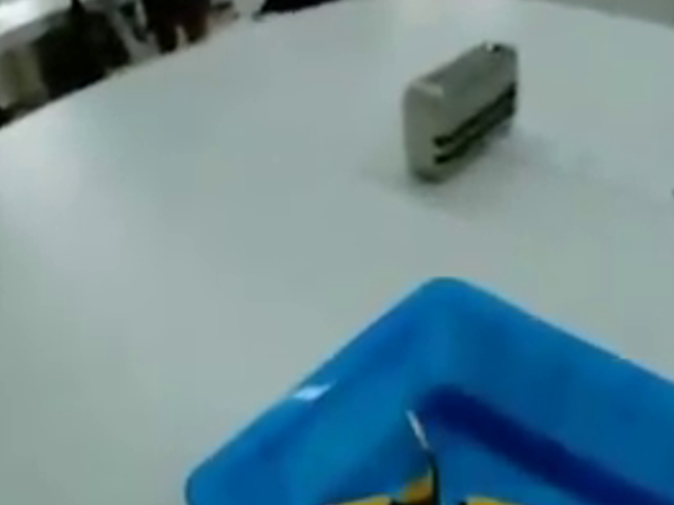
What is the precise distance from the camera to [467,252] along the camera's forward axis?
0.296 meters

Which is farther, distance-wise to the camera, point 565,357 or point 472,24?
point 472,24

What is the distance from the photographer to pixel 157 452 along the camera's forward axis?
0.697 feet

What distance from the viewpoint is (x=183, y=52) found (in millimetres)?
713

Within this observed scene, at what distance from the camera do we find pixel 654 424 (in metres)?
0.150

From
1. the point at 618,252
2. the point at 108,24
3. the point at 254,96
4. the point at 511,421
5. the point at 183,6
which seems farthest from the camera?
the point at 183,6

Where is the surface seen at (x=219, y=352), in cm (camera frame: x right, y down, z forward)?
(-5.8, 4.8, 25.6)

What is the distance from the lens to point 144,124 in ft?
1.672

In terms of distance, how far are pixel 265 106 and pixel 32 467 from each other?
0.386 metres

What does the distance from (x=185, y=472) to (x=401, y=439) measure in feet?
0.291

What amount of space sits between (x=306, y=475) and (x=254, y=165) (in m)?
0.271

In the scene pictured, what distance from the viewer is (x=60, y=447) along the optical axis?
216 mm

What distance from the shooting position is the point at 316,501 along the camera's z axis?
0.186m

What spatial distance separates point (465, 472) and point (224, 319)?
0.473 ft

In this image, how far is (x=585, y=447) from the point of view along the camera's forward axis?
0.174 metres

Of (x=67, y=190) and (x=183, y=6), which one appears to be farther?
(x=183, y=6)

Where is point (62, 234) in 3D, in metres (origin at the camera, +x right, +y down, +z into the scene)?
(-0.200, -0.011, 0.360)

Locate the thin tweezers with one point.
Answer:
(434, 472)
